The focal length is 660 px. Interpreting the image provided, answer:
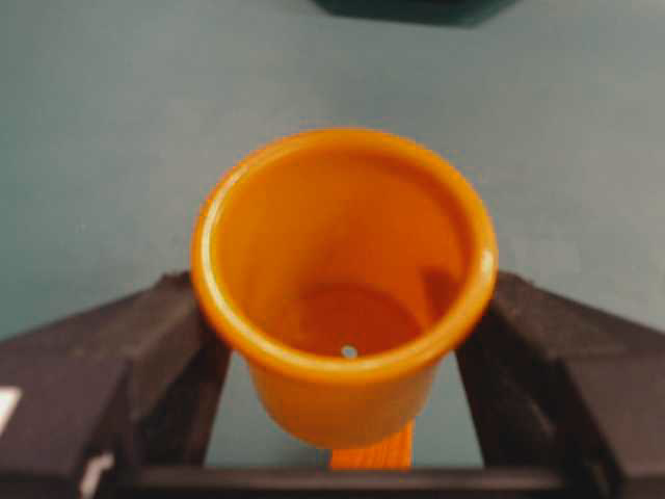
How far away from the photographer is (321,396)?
107 millimetres

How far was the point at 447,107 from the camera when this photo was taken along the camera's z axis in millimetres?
315

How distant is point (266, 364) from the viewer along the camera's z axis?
0.339ft

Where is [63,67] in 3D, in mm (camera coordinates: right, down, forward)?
(-124, -86, 319)

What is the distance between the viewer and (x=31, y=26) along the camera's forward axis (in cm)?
33.5

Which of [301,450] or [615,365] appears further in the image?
[301,450]

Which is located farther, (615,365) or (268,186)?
(268,186)

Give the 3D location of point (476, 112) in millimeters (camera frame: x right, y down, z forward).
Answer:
(74, -63, 314)

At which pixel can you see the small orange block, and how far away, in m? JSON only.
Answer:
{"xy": [376, 455], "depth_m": 0.198}

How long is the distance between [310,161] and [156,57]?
222 mm

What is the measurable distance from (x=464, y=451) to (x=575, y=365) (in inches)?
6.06

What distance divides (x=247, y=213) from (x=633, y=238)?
206 millimetres

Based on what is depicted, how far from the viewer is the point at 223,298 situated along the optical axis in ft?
0.358

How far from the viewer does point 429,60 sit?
0.332 metres

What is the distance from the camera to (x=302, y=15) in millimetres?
348

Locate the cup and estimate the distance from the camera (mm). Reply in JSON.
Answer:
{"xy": [343, 261], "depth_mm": 155}

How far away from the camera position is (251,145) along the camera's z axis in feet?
0.971

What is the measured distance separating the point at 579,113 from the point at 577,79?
0.024 m

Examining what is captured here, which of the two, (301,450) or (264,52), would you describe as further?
(264,52)
